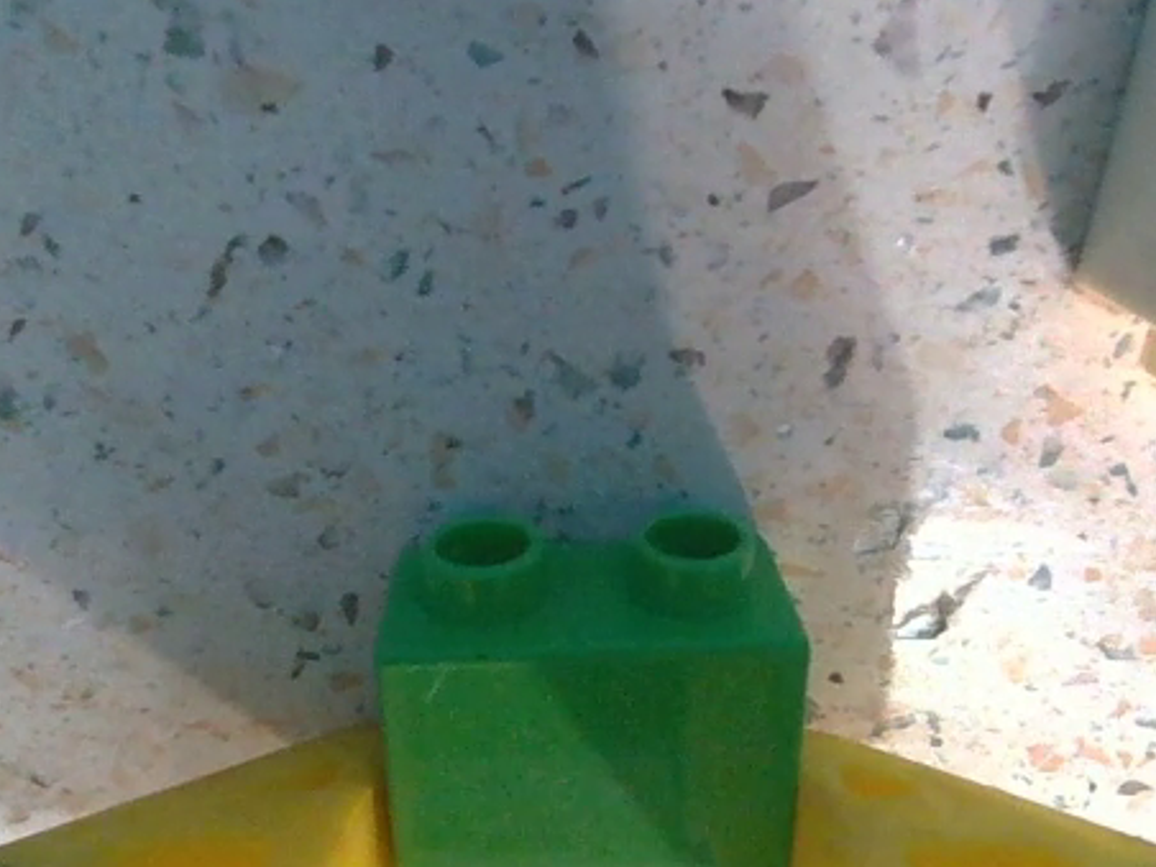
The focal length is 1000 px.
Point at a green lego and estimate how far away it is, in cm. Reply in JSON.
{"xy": [592, 704], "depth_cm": 7.5}
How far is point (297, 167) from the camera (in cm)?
7.2
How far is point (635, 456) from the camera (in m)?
0.08
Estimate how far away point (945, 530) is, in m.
0.09
